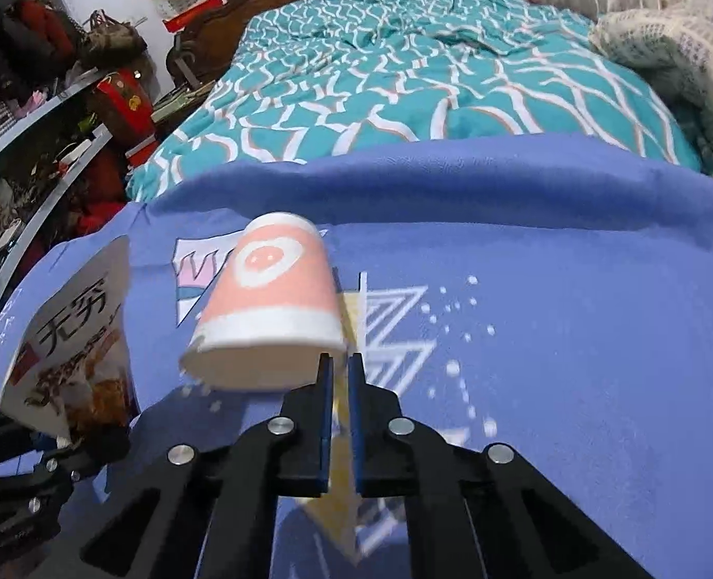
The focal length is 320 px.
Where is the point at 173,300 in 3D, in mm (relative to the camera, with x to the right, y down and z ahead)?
(-135, 8, 208)

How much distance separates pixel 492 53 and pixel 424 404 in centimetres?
71.1

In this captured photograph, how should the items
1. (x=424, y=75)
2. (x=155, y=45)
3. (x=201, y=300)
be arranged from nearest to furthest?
1. (x=201, y=300)
2. (x=424, y=75)
3. (x=155, y=45)

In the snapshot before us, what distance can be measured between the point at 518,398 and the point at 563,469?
40 mm

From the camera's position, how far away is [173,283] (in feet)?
0.724

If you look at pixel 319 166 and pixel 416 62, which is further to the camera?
pixel 416 62

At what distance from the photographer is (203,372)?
5.13 inches

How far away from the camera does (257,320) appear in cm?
12.2

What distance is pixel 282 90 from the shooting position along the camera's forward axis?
1.716 feet

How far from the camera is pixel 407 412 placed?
5.13 inches

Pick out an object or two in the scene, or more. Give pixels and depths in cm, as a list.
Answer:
- teal patterned bedspread [444, 72]: 43.5 cm

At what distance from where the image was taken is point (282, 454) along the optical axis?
68mm

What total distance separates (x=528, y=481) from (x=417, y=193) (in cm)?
16.9

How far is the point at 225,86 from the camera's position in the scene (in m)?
0.609

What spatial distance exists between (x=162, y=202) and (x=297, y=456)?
31.5 cm

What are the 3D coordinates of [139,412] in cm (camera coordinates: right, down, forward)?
(-13.0, 7.5, 14.9)

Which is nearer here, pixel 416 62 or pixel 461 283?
pixel 461 283

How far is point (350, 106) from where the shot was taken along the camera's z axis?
1.289 ft
